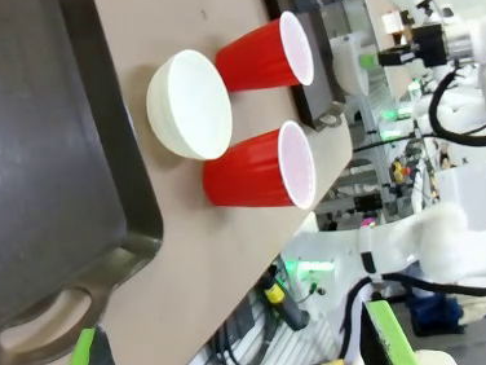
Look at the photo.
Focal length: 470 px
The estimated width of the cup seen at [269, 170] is 8cm.
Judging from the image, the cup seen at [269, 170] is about 13cm long.
